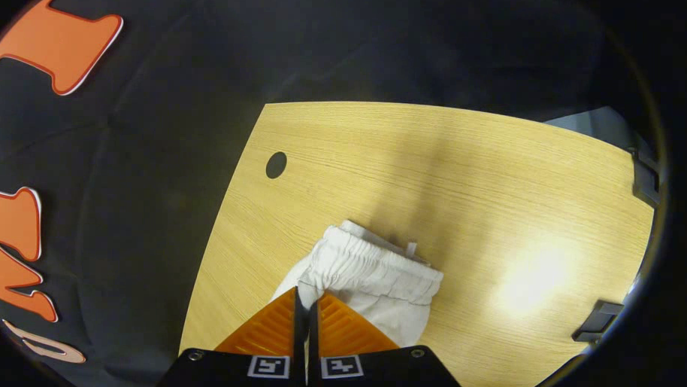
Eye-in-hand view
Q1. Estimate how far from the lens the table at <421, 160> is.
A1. 29 centimeters.

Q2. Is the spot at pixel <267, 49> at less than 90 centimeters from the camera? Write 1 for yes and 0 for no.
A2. 1

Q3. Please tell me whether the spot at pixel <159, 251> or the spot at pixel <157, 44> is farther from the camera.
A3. The spot at pixel <159, 251>.

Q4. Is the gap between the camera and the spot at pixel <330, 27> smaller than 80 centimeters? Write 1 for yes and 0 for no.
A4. 1

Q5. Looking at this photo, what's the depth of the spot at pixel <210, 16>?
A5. 26 centimeters.

